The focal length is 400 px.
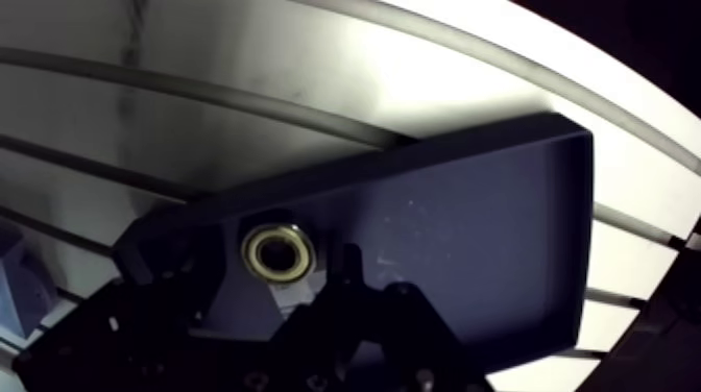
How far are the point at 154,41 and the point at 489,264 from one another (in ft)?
0.61

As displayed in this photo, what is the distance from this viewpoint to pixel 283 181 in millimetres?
164

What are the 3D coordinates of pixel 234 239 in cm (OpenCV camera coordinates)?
(-5.2, 1.5, 18.0)

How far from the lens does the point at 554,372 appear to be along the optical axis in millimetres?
242

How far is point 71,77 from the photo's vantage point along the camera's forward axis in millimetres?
149

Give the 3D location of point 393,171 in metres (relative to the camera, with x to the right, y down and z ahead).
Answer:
(0.017, -0.013, 0.142)

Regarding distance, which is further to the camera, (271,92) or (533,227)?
(533,227)

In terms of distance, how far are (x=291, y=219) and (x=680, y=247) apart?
0.25 metres

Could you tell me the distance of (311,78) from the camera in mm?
154

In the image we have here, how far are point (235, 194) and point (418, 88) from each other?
0.291ft

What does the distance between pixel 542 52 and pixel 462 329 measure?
149mm

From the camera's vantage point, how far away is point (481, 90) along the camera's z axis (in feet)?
0.51

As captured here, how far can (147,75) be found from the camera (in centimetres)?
15.6

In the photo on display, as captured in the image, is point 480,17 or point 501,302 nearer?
point 480,17

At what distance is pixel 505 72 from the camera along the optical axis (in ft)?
0.50

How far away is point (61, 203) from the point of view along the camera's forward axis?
0.590ft

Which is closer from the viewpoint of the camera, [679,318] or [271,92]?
[271,92]

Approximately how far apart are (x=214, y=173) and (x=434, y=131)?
9.8 cm

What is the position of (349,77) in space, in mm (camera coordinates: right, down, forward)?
(1, -51, 154)

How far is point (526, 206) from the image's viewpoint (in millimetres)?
176

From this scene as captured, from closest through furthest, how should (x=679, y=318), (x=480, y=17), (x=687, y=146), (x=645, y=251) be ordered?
(x=480, y=17) → (x=687, y=146) → (x=645, y=251) → (x=679, y=318)

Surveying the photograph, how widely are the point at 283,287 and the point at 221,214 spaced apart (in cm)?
5.9

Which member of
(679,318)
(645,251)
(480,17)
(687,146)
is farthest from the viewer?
(679,318)
